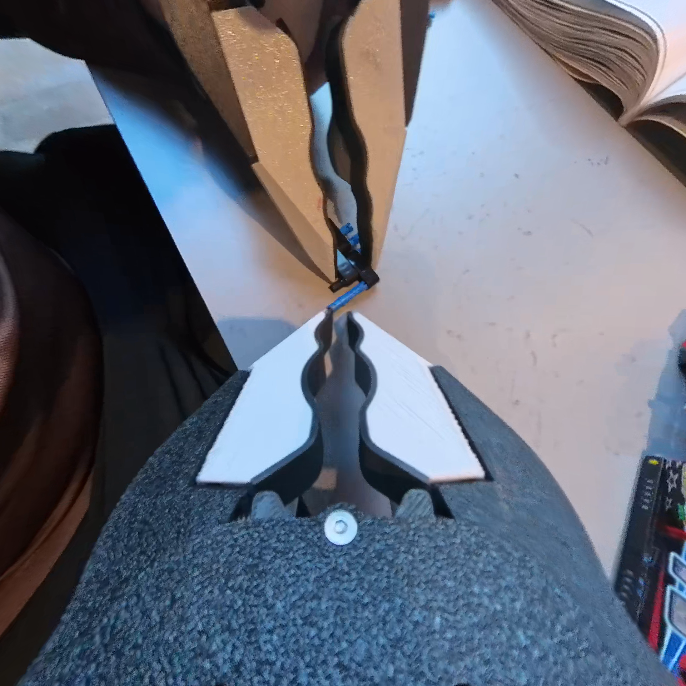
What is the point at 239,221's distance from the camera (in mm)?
162

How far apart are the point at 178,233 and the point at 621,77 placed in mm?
309

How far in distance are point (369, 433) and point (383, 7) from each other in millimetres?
147

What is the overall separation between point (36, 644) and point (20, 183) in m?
0.344

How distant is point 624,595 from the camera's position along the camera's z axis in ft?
0.434

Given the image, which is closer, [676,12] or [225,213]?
[225,213]

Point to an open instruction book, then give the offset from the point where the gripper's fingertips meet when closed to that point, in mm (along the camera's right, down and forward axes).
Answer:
(612, 66), offset (186, -176, 45)

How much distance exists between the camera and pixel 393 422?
0.253ft

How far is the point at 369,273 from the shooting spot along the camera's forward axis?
6.11 inches

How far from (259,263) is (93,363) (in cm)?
16.0

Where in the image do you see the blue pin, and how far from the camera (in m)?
(347, 297), 0.154 m

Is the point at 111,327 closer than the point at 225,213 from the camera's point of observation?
No

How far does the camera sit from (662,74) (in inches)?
7.50

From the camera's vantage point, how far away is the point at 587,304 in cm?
17.4

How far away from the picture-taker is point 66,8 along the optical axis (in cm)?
15.0

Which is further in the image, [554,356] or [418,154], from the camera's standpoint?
[418,154]

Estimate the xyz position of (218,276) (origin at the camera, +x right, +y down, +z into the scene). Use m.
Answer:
(-0.066, -0.035, 0.154)

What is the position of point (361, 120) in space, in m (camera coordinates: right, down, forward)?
(0.007, -0.090, 0.117)

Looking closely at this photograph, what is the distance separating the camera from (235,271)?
15.5cm

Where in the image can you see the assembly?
[356,259]
